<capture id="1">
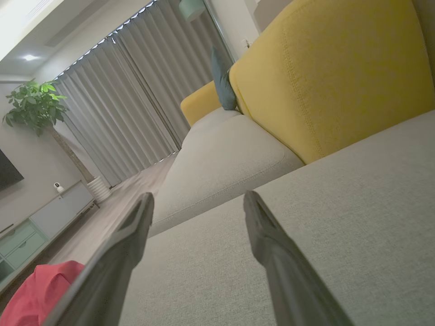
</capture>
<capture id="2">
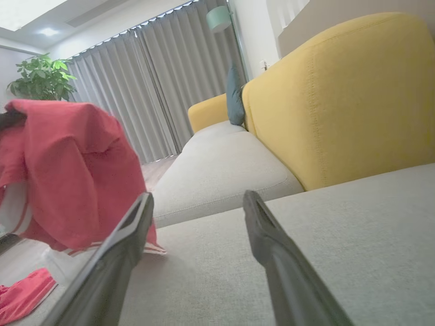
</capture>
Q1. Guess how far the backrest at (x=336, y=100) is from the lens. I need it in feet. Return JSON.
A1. {"estimate_ft": 1.7}

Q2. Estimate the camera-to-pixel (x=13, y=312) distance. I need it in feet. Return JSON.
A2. {"estimate_ft": 1.0}

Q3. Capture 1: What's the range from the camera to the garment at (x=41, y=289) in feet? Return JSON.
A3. {"estimate_ft": 1.1}

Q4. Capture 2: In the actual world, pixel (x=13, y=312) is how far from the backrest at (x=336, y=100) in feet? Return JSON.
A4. {"estimate_ft": 2.4}

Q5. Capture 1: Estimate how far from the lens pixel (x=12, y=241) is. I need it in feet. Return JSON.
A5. {"estimate_ft": 5.8}

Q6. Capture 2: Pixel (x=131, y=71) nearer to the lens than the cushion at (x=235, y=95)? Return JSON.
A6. {"estimate": false}

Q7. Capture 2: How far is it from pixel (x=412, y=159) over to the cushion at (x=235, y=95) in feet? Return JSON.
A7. {"estimate_ft": 4.7}

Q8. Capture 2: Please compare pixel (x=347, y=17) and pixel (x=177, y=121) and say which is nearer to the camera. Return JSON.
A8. {"estimate": "pixel (x=347, y=17)"}

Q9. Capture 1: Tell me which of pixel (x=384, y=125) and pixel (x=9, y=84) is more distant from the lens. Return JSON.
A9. {"estimate": "pixel (x=9, y=84)"}

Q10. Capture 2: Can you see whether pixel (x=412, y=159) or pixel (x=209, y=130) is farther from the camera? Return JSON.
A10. {"estimate": "pixel (x=209, y=130)"}

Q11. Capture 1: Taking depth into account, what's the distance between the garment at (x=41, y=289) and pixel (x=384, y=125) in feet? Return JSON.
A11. {"estimate_ft": 2.6}

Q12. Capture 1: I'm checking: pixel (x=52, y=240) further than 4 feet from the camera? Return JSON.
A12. {"estimate": true}

